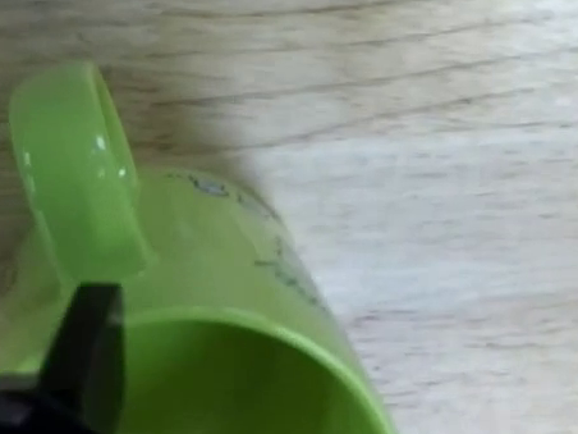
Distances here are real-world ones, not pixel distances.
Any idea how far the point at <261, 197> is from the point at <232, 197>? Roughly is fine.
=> roughly 3cm
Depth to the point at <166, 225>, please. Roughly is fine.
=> roughly 19cm
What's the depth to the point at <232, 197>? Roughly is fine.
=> roughly 23cm
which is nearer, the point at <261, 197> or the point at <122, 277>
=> the point at <122, 277>
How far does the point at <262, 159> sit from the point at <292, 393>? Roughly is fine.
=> roughly 6cm
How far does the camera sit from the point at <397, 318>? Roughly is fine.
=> roughly 27cm
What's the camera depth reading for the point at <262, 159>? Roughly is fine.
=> roughly 25cm
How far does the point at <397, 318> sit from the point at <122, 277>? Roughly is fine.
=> roughly 13cm
